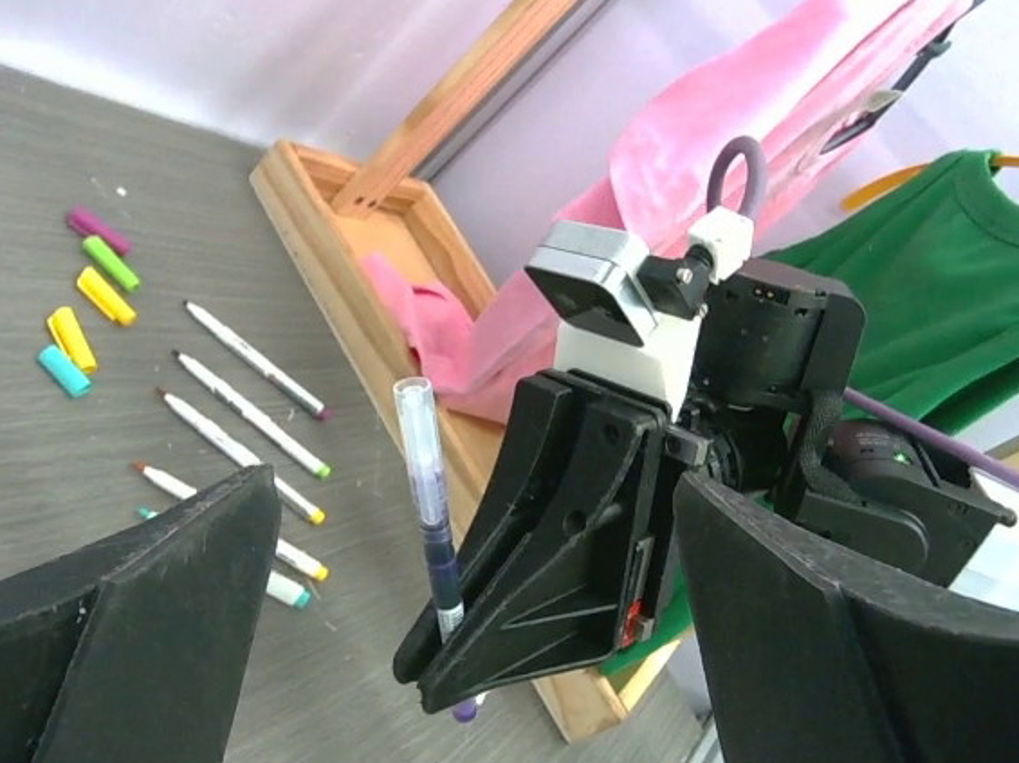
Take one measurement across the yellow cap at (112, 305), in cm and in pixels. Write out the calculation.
Actual size ≈ 4.2 cm
Edge pixels: (81, 274), (130, 322)
Size in the image = √((130 − 81)² + (322 − 274)²) = 69 px
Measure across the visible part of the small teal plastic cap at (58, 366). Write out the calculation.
Actual size ≈ 3.4 cm
Edge pixels: (43, 349), (85, 394)
Size in the image = √((85 − 43)² + (394 − 349)²) = 62 px
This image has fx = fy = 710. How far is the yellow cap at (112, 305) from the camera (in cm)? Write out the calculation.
Distance = focal length × actual size ÷ size in the image = 710 × 4.2 ÷ 69 = 43.2 cm
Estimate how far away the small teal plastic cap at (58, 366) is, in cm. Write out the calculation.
Distance = focal length × actual size ÷ size in the image = 710 × 3.4 ÷ 62 = 38.9 cm
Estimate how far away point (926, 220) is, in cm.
52.6
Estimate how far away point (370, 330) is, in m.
0.602
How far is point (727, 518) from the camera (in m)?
0.117
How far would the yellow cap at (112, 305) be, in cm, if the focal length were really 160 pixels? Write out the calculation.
Distance = focal length × actual size ÷ size in the image = 160 × 4.2 ÷ 69 = 9.7 cm
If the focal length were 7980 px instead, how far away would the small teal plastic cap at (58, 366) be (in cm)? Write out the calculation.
Distance = focal length × actual size ÷ size in the image = 7980 × 3.4 ÷ 62 = 437.6 cm
